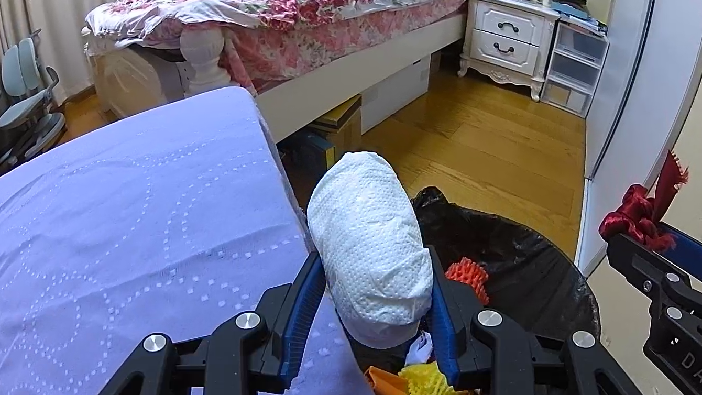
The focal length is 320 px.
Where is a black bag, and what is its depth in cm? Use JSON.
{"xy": [524, 247], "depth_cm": 34.7}
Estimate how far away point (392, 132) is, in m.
1.382
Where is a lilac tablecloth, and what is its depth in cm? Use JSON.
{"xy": [105, 247], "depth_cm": 16.8}
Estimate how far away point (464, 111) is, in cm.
154.8
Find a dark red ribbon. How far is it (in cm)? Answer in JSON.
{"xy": [642, 212], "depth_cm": 12.7}
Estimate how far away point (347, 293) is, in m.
0.093
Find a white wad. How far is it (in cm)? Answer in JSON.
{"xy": [371, 241], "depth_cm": 9.7}
